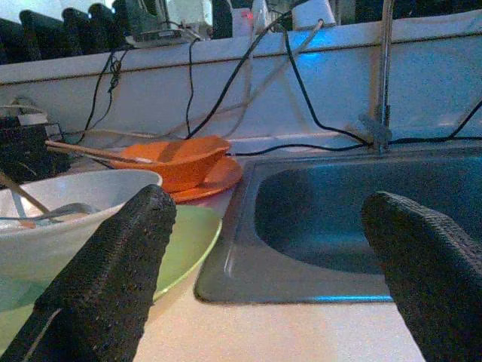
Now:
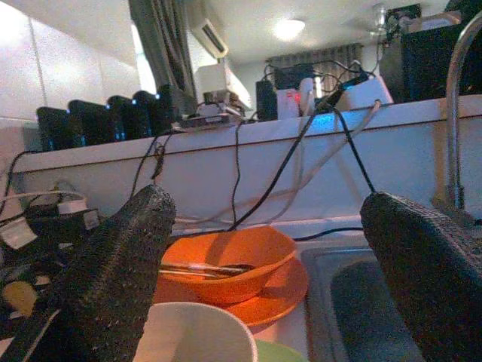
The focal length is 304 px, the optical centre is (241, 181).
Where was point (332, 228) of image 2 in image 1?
[276, 145]
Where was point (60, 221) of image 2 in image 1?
[22, 131]
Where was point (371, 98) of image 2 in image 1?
[315, 18]
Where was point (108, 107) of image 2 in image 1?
[62, 20]
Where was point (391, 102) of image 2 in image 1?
[333, 22]
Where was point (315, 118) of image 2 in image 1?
[263, 37]
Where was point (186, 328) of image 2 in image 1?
[123, 189]
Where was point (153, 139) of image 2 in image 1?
[109, 54]
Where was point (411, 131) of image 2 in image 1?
[349, 54]
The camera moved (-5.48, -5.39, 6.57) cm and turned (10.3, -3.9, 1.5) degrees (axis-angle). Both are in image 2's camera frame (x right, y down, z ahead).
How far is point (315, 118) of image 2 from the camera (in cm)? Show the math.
Same point in image 1: (263, 37)
Lens distortion: small
Corrected for the turn = (263, 37) rotated by (-10.3, 3.9, -1.5) degrees = (279, 98)
Disparity in x = 279 - 315 = -36 px
Pixels from centre = 279 - 241 = 38 px
Depth = (focal length * move right - pixels from centre * move ahead) / disparity = (304 * (-5.48) - 38 * 6.57) / (-36) = (-1665.92 - 249.66) / (-36) = -1915.58 / (-36) = 53.2 cm
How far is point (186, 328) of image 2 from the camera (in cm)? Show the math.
Same point in image 1: (123, 189)
Lens distortion: small
Corrected for the turn = (123, 189) rotated by (-10.3, 3.9, -1.5) degrees = (145, 247)
Disparity in y = 247 - 328 = -81 px
Pixels from centre = 247 - 181 = 66 px
Depth = (focal length * move down - pixels from centre * move ahead) / disparity = (304 * (-5.39) - 66 * 6.57) / (-81) = (-1638.56 - 433.62) / (-81) = -2072.18 / (-81) = 25.6 cm
